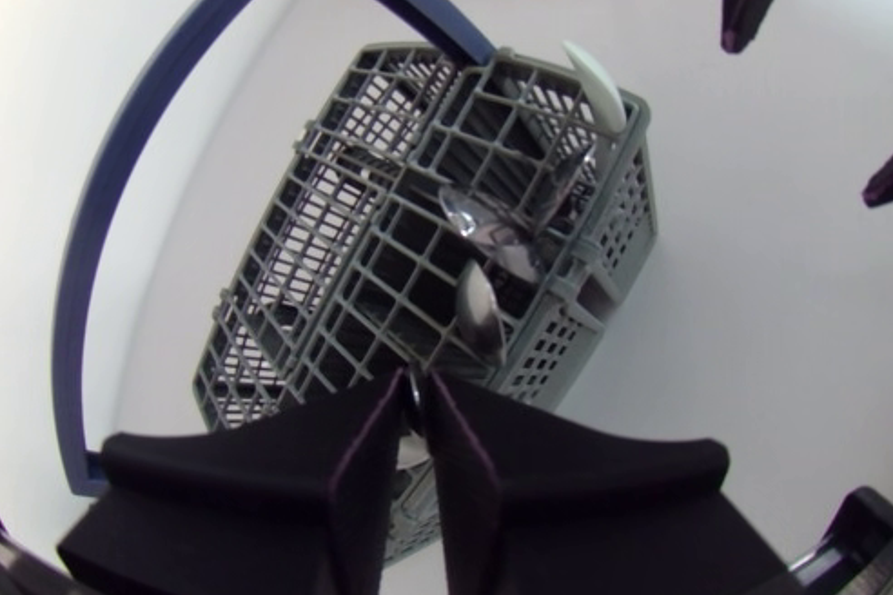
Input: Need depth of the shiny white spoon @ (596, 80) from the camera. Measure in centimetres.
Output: 9.1
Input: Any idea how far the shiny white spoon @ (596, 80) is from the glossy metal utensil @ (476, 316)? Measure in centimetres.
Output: 7.2
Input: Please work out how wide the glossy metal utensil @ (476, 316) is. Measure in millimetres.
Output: 13
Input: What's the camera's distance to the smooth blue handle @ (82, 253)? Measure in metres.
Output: 0.079
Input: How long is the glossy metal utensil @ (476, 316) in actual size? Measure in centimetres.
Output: 2.6
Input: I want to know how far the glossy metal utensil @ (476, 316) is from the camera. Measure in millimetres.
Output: 113
